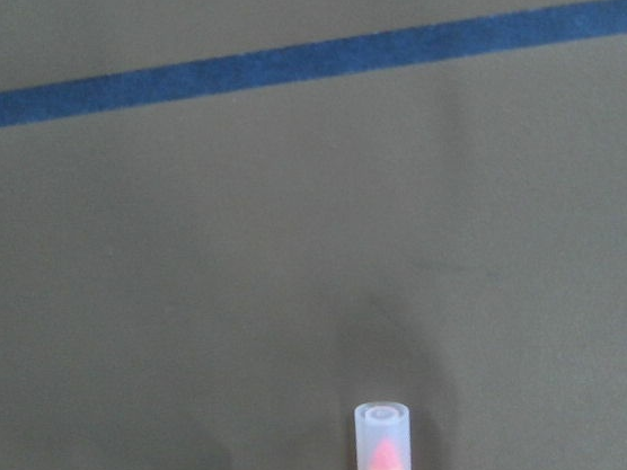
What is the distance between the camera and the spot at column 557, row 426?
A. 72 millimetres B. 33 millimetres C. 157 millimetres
C.
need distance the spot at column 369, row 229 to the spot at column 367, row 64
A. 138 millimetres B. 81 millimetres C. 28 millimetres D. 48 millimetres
D.
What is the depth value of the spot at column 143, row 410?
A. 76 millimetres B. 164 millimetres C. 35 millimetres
B.
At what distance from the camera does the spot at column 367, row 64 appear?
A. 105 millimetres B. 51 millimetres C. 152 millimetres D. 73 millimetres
C.
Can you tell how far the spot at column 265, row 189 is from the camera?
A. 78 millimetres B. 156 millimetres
B.
